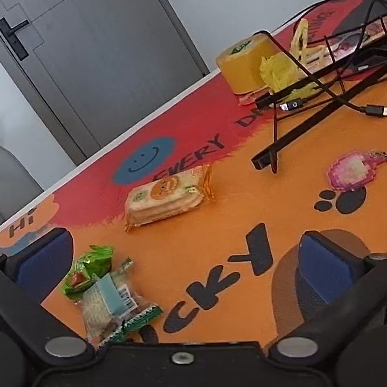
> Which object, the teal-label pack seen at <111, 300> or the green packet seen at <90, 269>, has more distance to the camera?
green packet
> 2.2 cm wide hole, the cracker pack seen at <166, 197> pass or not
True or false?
False
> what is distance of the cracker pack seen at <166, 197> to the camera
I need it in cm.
35.3
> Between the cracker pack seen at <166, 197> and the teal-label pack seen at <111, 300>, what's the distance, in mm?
111
